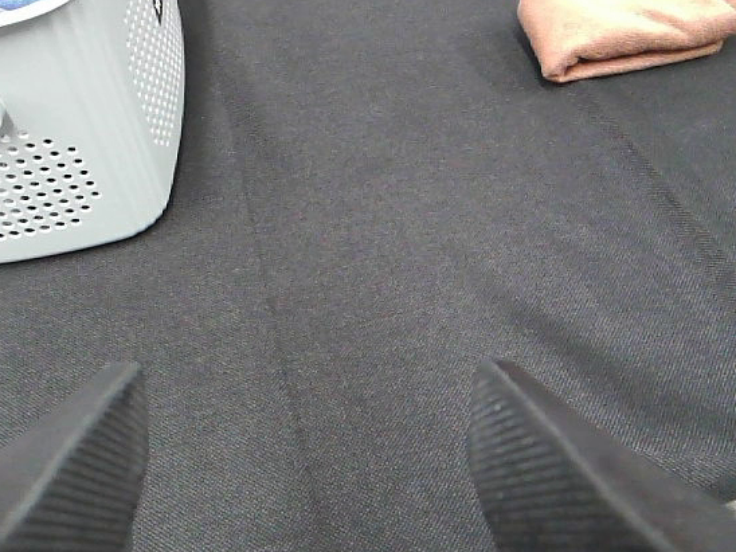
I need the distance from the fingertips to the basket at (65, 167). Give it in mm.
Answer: 286
